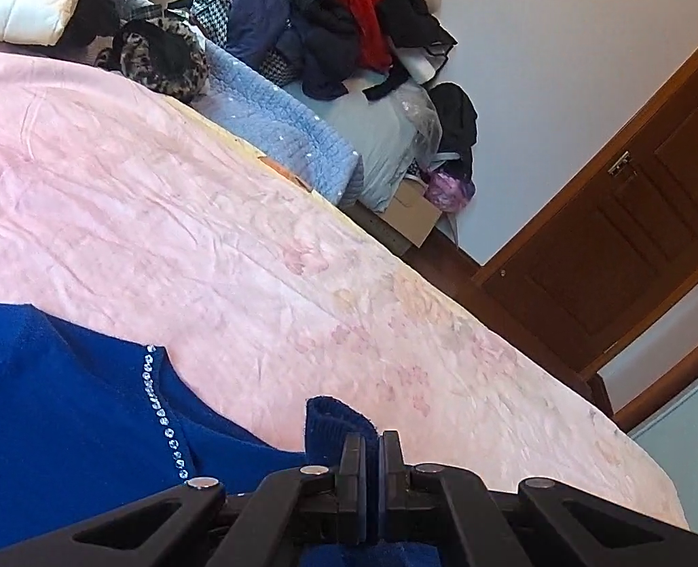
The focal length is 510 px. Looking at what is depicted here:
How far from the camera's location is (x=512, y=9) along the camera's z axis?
6.098ft

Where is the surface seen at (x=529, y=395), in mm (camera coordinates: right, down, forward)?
(242, 148, 643)

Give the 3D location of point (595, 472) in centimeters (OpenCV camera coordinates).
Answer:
(33.7, 25.4, 60.4)

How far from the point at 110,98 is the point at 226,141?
0.552 ft

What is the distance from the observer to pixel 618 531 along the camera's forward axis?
0.071 m

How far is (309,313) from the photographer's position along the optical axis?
0.472m

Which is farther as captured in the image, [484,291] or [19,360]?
[484,291]

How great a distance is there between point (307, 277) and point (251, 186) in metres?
0.141

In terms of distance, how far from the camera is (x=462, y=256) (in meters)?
2.416

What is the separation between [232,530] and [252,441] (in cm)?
26.3

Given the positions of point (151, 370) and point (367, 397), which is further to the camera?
point (367, 397)

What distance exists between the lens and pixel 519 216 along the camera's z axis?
2.288 meters

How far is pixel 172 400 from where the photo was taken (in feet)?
1.008

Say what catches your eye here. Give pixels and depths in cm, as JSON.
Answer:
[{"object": "wooden door", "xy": [648, 211], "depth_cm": 212.4}, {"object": "pink bed cover", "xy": [104, 211], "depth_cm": 38.6}, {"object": "dark blue sweater", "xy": [3, 414], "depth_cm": 22.3}]

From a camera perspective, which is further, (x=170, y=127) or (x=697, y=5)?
(x=697, y=5)

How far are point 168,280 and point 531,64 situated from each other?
2.056 metres

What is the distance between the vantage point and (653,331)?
2.310 metres

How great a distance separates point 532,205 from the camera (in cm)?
225.3
